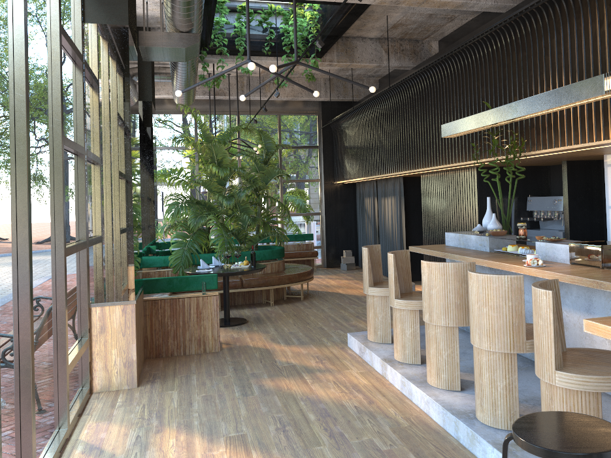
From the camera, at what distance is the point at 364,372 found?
5.50 m

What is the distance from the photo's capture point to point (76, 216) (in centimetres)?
511

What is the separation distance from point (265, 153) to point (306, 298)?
2.62 m

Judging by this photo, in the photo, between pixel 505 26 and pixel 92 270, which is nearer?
pixel 92 270

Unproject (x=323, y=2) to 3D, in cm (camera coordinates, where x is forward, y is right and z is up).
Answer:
(694, 21, 277)

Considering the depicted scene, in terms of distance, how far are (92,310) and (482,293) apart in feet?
11.3

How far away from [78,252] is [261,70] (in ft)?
26.3

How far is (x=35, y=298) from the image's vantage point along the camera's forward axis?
3731 mm

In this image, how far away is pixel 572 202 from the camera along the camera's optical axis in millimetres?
7190

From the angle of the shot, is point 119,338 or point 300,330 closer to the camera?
point 119,338

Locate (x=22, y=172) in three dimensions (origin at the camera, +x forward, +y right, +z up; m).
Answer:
(3.33, -1.56, 0.32)

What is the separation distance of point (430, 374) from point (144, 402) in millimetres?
2359

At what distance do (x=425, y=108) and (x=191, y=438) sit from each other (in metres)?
5.97

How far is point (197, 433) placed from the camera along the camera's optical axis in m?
4.30

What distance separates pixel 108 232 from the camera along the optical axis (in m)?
5.35

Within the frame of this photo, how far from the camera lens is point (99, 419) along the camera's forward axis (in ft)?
15.5

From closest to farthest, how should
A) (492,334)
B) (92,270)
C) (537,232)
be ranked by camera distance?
(492,334), (92,270), (537,232)

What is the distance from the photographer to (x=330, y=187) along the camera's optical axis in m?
14.0

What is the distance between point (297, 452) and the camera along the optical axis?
3875 millimetres

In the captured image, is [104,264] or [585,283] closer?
[585,283]

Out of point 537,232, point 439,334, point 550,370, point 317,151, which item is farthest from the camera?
point 317,151

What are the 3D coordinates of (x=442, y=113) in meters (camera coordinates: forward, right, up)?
(7.92, 1.92, 1.62)

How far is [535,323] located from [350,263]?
1040 centimetres
